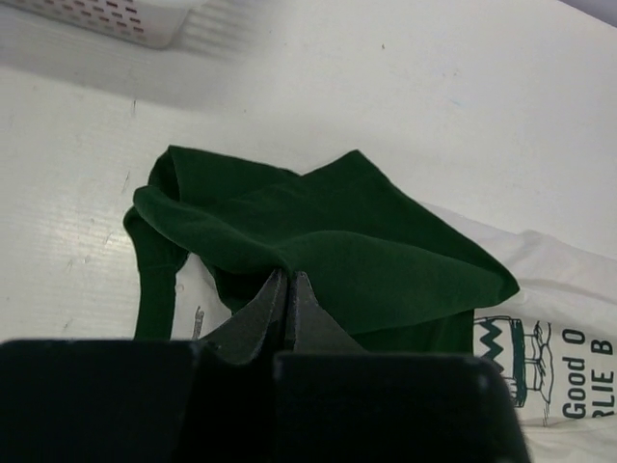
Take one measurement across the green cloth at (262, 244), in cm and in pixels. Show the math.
Real size ≈ 28.4 cm
Edge pixels: (132, 238), (490, 257)
Apparent size = sqrt((490 - 132)^2 + (257 - 238)^2) = 359 px
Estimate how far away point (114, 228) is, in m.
0.26
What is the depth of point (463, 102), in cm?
37.4
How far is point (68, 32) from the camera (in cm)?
26.7
